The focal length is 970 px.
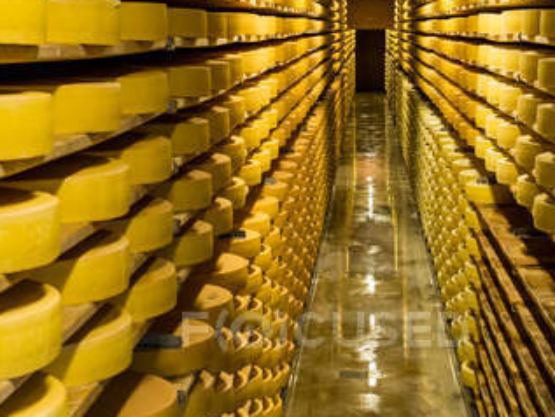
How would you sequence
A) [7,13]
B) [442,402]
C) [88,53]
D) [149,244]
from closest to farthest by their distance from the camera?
[7,13], [88,53], [149,244], [442,402]

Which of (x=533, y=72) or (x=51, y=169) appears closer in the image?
(x=51, y=169)

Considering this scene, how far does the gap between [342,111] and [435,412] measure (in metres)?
14.3

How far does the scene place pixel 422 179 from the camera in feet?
40.0

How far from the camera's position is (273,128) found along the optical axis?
7996mm

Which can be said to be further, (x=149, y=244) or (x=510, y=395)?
(x=510, y=395)

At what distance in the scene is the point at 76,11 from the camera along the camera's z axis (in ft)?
8.65

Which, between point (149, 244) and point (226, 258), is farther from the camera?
point (226, 258)

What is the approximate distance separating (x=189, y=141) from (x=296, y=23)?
650 centimetres

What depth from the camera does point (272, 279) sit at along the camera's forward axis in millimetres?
6533

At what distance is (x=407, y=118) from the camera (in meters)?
17.4

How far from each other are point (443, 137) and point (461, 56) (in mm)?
1006

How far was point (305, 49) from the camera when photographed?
12.1 m

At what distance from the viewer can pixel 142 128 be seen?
12.6 feet

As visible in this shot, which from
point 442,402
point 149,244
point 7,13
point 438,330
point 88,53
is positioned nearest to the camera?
point 7,13

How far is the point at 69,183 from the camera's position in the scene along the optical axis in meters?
2.67

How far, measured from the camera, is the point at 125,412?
305cm

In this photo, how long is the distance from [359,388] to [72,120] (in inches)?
187

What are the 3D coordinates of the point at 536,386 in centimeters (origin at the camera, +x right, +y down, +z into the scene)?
(117, 80, 431)

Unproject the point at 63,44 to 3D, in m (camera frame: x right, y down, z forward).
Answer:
(-0.56, -0.43, 2.56)

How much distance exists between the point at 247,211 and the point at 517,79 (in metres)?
1.90

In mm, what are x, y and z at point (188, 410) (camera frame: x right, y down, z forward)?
(-336, 764, 3657)

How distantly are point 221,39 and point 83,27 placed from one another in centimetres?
224
